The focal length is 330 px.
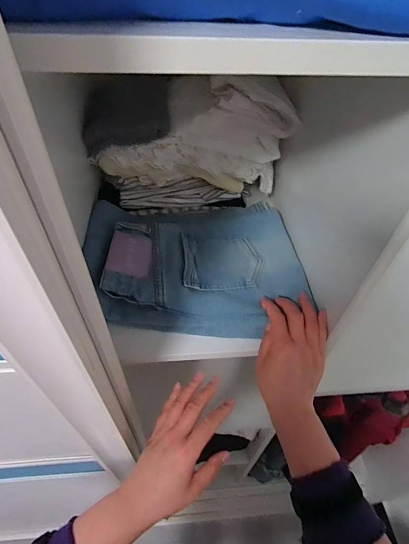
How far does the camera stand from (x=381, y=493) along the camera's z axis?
1.20 meters

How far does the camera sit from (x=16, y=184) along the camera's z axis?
0.483 feet

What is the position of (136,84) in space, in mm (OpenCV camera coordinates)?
(-114, -312, 547)

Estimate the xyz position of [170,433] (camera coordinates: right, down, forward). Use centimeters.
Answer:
(-4.0, 19.1, 38.8)

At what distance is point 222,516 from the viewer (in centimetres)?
124.4

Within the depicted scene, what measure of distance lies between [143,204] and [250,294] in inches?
9.96

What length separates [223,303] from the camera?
46.5cm

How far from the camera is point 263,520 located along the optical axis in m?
1.17

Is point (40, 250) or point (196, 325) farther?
point (196, 325)

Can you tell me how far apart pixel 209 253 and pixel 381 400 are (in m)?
0.64

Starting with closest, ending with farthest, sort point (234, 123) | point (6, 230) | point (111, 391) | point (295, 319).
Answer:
point (6, 230) < point (111, 391) < point (295, 319) < point (234, 123)

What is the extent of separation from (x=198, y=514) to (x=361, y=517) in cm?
116.8

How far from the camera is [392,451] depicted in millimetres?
1180

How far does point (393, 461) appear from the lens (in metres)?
1.16

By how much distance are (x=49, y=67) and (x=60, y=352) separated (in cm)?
17.6

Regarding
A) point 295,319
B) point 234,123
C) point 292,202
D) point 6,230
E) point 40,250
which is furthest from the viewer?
point 292,202

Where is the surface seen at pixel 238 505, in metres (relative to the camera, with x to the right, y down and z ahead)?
(0.129, 0.873, 1.224)

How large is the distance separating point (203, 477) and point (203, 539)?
1.17 m

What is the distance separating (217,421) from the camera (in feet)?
1.28

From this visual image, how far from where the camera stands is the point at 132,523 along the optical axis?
34.2cm

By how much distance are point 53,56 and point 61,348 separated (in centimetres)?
17.6

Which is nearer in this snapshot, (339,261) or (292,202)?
(339,261)

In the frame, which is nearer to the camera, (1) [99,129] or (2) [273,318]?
(2) [273,318]
